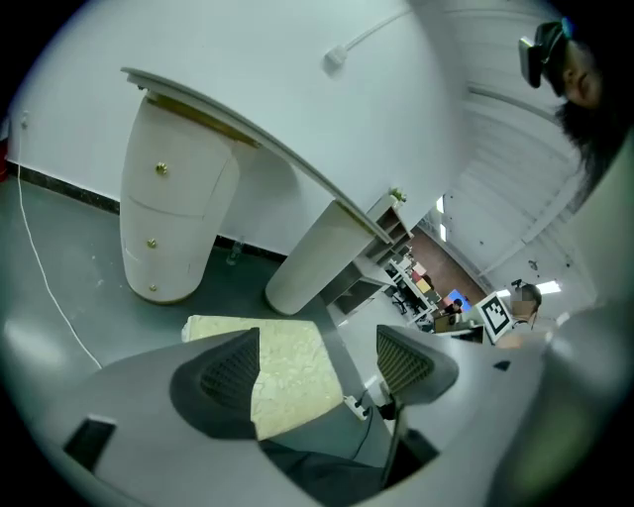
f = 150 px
<question>Work out how far the cushion near 288,366 is from the camera's viewpoint. [millimetres]</question>
<answer>Roughly 281 mm from the viewpoint.</answer>
<question>The point at 278,125 and the point at 354,298: which one is nearer to the camera?</question>
<answer>I'd say the point at 278,125.</answer>
<question>Looking at this photo, is the point at 341,242 farther from the camera than the point at 264,353? Return a boolean.</question>
<answer>True</answer>
<question>Quick one: depth of the point at 211,155 in millimetres?</question>
<answer>Looks like 260 mm.</answer>
<question>How far apart are the cushion near 288,366 and the point at 354,298 in real space, point to point in millimetres?</question>
<answer>That's roughly 1588 mm.</answer>
<question>the depth at the point at 321,133 in millimetres?</question>
<answer>About 715 mm from the camera.</answer>
<question>How far is it from the point at 341,242 over to the point at 321,133 in millimetres?</question>
<answer>Best guess: 641 mm.</answer>
<question>Report the point-to-point distance between the point at 211,155 and the point at 454,217. [millimetres]</question>
<answer>Estimated: 4480 mm.</answer>
